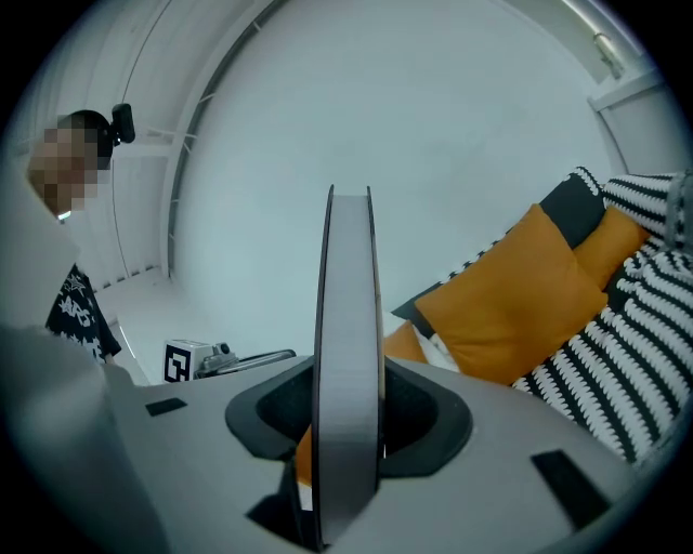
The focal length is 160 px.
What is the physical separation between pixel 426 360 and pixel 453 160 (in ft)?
2.33

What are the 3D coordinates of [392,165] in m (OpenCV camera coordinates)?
(0.167, -0.419, 0.533)

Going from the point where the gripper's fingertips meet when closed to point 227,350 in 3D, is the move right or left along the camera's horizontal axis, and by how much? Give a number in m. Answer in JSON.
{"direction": "left", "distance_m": 0.180}

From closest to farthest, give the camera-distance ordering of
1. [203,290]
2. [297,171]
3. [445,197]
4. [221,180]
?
[445,197], [297,171], [221,180], [203,290]

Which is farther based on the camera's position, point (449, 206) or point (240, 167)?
point (240, 167)

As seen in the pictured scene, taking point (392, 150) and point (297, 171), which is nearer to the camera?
point (392, 150)

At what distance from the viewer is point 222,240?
1.04 m

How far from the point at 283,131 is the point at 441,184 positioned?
0.76m

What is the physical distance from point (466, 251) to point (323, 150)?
2.340 feet

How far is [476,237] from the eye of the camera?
0.51 metres

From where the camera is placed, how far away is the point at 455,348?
447 millimetres

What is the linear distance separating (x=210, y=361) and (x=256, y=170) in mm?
961

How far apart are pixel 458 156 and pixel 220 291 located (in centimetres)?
187.7

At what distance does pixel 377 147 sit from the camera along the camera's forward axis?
52.6 cm

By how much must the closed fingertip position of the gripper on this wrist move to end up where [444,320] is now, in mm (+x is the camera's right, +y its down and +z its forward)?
(320, 91, 370)

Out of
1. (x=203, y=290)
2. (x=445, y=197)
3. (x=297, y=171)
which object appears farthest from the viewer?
(x=203, y=290)

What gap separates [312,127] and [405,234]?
0.63 meters

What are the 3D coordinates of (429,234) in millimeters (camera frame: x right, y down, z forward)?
(310, -162, 576)

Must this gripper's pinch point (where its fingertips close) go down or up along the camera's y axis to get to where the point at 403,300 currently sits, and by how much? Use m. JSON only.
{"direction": "down", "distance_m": 0.053}

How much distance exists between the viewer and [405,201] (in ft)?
1.86

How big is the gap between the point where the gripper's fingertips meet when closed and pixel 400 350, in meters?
0.53

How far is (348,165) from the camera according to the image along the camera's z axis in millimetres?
587

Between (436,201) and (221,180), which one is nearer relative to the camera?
(436,201)

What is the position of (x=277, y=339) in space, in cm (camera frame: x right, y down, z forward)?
(-54.1, 48.3, 115.7)

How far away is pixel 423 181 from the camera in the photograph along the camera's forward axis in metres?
0.52

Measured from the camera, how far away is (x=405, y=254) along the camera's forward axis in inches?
25.05

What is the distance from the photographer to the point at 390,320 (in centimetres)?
66.2
